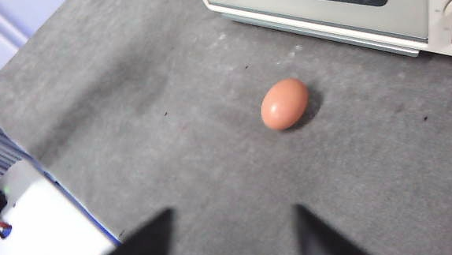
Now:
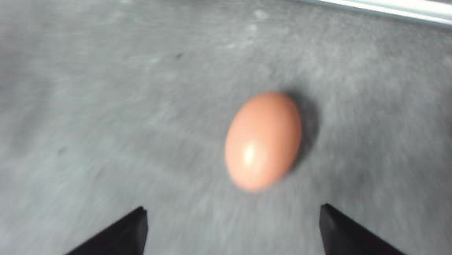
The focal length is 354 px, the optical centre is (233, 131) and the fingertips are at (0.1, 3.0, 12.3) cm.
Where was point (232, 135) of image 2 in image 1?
[266, 100]
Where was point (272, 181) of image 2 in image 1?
[285, 126]
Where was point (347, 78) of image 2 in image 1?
[342, 81]
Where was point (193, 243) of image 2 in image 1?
[232, 163]
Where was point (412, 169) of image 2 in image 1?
[369, 128]
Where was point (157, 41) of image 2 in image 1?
[234, 59]
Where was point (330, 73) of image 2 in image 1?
[332, 78]
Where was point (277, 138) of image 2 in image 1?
[290, 98]
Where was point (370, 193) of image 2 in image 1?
[342, 140]
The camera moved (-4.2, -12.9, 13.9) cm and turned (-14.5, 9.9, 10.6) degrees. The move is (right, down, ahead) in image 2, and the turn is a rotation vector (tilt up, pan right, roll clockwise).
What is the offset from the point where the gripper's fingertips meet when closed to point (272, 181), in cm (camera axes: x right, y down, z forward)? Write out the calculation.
Match in image 1: (285, 126)
Lens distortion: small
With the camera's turn undone = (285, 126) rotated by (14.5, -9.9, -10.6) degrees = (214, 31)
Disparity in y = 31 − 181 = -150 px
Pixels from centre = 31 − 131 = -100 px
Depth = (focal length × move down − pixels from centre × move ahead) ÷ disparity = (354 × (-12.9) − (-100) × 13.9) ÷ (-150) = (-4566.6 − (-1390)) ÷ (-150) = -3176.6 ÷ (-150) = 21.2 cm
Right of the camera = (x − centre x) × depth ÷ focal length = (272 − 233) × 21.2 ÷ 354 = 2.3 cm
Down from the camera = (y − centre y) × depth ÷ focal length = (181 − 131) × 21.2 ÷ 354 = 3.0 cm
From the fingertips = (right, down, depth) − fingertips = (2.3, 3.0, 21.2) − (0.1, 3.0, 12.3) = (2.2, 0.0, 8.9) cm
If I closed now, would that point be between the fingertips? no
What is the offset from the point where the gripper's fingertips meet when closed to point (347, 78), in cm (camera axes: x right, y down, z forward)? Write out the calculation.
Match in image 1: (342, 81)
Lens distortion: small
With the camera's turn undone = (342, 81) rotated by (14.5, -9.9, -10.6) degrees = (264, -27)
Disparity in y = -27 − 78 = -105 px
Pixels from centre = -27 − 131 = -158 px
Depth = (focal length × move down − pixels from centre × move ahead) ÷ disparity = (354 × (-12.9) − (-158) × 13.9) ÷ (-105) = (-4566.6 − (-2196.2)) ÷ (-105) = -2370.4 ÷ (-105) = 22.6 cm
Right of the camera = (x − centre x) × depth ÷ focal length = (347 − 233) × 22.6 ÷ 354 = 7.3 cm
Down from the camera = (y − centre y) × depth ÷ focal length = (78 − 131) × 22.6 ÷ 354 = -3.4 cm
From the fingertips = (right, down, depth) − fingertips = (7.3, -3.4, 22.6) − (0.1, 3.0, 12.3) = (7.2, -6.4, 10.3) cm
If I closed now, would that point be between the fingertips? no
